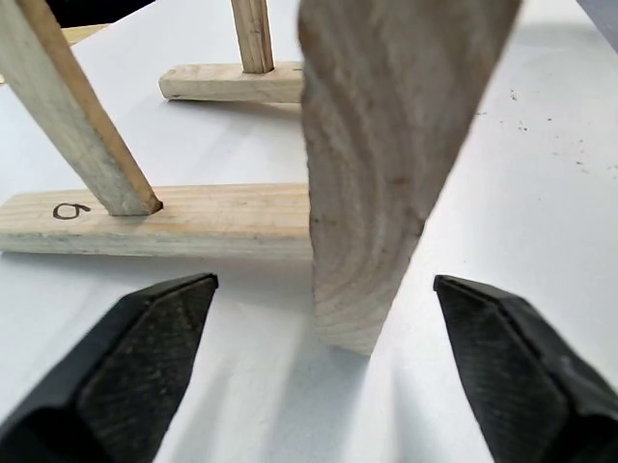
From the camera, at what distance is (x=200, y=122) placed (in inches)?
10.03

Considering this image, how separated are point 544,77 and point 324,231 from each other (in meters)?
0.301

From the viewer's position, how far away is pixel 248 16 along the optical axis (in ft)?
0.704

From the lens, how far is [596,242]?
0.150 m

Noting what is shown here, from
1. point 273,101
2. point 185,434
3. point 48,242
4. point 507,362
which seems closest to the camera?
point 507,362

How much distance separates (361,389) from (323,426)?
0.80 inches

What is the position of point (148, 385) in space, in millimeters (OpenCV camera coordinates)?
(-37, 28, 63)

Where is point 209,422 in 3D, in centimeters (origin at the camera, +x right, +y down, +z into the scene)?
(-4.3, 6.6, 11.5)

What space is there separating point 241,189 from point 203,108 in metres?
0.184

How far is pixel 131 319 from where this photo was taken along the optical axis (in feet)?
0.200

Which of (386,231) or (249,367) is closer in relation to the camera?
(386,231)

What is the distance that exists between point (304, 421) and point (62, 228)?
152mm

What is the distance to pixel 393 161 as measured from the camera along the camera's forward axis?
0.058 meters

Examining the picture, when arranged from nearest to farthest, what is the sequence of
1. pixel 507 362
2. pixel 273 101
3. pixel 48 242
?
pixel 507 362 < pixel 48 242 < pixel 273 101

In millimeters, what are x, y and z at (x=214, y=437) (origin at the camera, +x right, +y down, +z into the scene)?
(-40, 70, 112)

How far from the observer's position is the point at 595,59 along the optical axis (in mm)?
268

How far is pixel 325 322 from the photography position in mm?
115

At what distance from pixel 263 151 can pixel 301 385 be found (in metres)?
0.169

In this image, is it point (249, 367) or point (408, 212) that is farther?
point (249, 367)

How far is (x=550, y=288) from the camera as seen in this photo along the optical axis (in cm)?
13.7

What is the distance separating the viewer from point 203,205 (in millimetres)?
131

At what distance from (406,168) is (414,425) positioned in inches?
3.83

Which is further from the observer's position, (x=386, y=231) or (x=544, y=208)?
(x=544, y=208)
